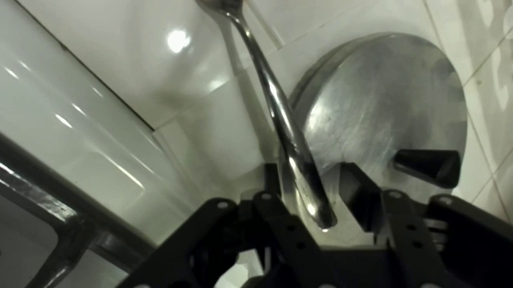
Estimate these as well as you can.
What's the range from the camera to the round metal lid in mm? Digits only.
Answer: 172
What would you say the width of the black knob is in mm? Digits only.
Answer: 19
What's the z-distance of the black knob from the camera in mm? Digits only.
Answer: 169
